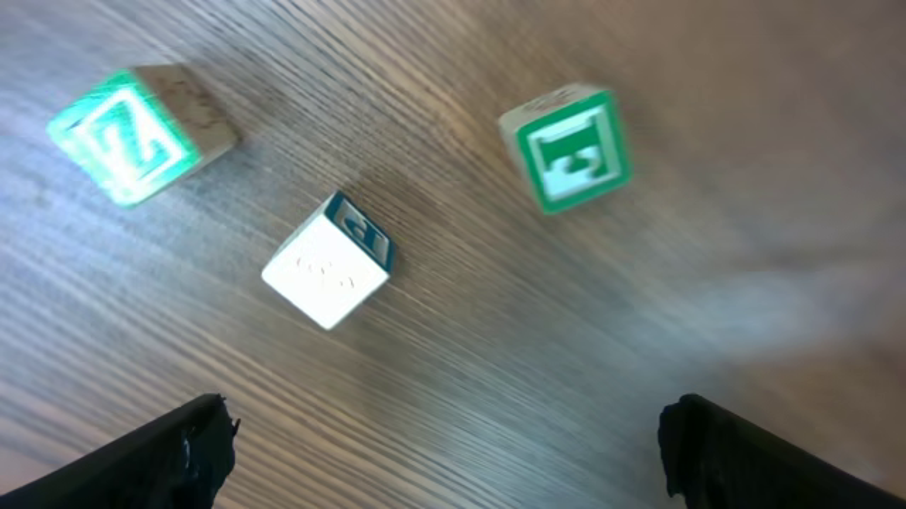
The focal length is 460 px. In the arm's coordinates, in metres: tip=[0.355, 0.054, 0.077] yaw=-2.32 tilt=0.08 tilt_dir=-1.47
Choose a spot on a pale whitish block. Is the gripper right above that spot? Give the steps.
Pale whitish block: pixel (329, 267)
Spot straight below the gripper: (440, 249)
Error right in the picture ≈ -0.037 m
Error up in the picture ≈ 0.006 m, ignoring height (the point only appears below the landing spot because of the viewpoint)
Picture right, in the arm's axes = (cos(yaw), sin(yaw)) = (cos(-2.32), sin(-2.32)) = (-0.681, -0.732)
Picture up, in the arm's axes = (-sin(yaw), cos(yaw)) = (0.732, -0.681)
Move = error right × picture right + error up × picture up = -0.037 × (-0.681, -0.732) + 0.006 × (0.732, -0.681) = (0.030, 0.023) m
Goal = tip + move = (0.355, 0.054) + (0.030, 0.023) = (0.385, 0.077) m
Distance to move = √(0.030² + 0.023²) = 0.038 m
Lined up (within 0.02 m)? 0.038 ≥ 0.02, so no
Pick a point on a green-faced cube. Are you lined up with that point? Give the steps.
Green-faced cube: pixel (561, 132)
Spot straight below the gripper: (440, 249)
Error right in the picture ≈ 0.034 m
Error up in the picture ≈ 0.050 m
Picture right, in the arm's axes = (cos(yaw), sin(yaw)) = (cos(-2.32), sin(-2.32)) = (-0.681, -0.732)
Picture up, in the arm's axes = (-sin(yaw), cos(yaw)) = (0.732, -0.681)
Move = error right × picture right + error up × picture up = 0.034 × (-0.681, -0.732) + 0.050 × (0.732, -0.681) = (0.013, -0.059) m
Goal = tip + move = (0.355, 0.054) + (0.013, -0.059) = (0.368, -0.005) m
Distance to move = √(0.013² + (-0.059)²) = 0.060 m
Lined up (within 0.02 m)? 0.060 ≥ 0.02, so no
